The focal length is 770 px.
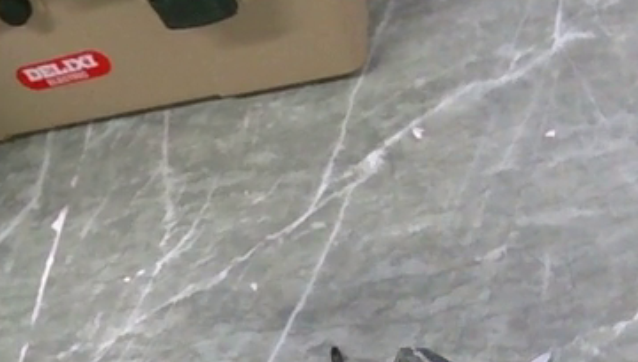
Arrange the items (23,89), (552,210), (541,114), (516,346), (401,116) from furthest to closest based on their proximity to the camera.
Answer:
(23,89)
(401,116)
(541,114)
(552,210)
(516,346)

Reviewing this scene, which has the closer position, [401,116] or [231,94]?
[401,116]

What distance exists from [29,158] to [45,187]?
0.136 feet

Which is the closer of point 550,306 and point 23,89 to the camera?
point 550,306

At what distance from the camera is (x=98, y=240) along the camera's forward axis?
1.720 ft

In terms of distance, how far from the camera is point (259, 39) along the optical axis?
0.513 m

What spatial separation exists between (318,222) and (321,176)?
0.036 metres

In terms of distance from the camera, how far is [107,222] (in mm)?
534

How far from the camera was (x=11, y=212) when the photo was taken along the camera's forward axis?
0.573 meters

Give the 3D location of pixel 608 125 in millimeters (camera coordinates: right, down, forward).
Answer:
(158, -29, 462)

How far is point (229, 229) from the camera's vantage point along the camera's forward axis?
49.5 cm

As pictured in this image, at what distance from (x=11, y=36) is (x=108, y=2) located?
8.4 cm

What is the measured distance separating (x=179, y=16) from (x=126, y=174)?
14.2 cm

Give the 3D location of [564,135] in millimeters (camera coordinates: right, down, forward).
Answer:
(136, -24, 466)

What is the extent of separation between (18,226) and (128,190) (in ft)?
0.314

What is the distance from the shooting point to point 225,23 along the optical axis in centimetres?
50.1

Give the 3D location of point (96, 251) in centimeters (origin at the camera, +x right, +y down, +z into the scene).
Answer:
(-15.6, 4.8, 52.0)

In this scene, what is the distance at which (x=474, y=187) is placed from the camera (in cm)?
46.2

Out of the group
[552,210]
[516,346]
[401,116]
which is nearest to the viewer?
[516,346]

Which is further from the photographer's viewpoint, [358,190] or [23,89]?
[23,89]

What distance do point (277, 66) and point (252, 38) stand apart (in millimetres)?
32

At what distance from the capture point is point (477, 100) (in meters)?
0.502

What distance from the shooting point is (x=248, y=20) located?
1.633 ft
